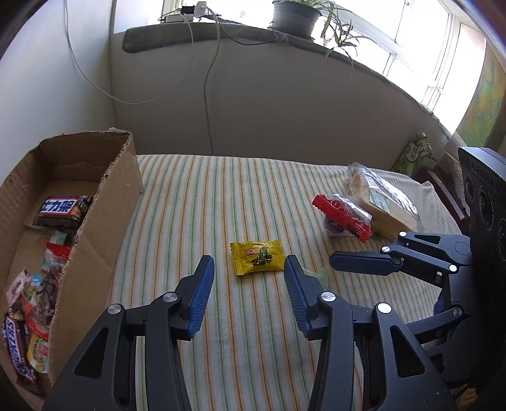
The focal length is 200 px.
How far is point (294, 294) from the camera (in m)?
0.09
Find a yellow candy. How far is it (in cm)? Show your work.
Pixel: (250, 256)
Edges: (256, 241), (259, 271)
Span in the image = √((259 - 256)² + (271 - 241)²) = 30 px
Actual span ≈ 2.4 cm
Depth = focal length · actual span / span in the image = 200 · 2.4 / 30 = 16.0 cm
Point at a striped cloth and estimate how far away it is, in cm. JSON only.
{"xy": [248, 358], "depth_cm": 10.5}
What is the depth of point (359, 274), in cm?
16.3
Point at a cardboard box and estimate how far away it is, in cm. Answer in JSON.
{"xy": [97, 164], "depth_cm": 16.0}
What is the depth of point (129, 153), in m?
0.13
